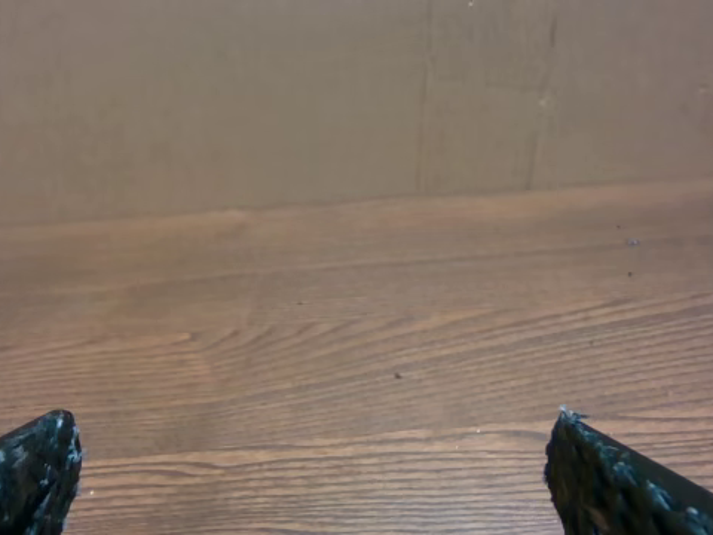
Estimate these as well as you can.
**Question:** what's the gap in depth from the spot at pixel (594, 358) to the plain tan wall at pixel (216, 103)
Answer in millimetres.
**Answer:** roughly 188 millimeters

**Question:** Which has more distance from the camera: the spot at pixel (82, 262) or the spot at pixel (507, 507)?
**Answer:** the spot at pixel (82, 262)

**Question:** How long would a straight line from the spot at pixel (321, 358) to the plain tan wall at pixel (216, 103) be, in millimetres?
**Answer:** roughly 350 millimeters

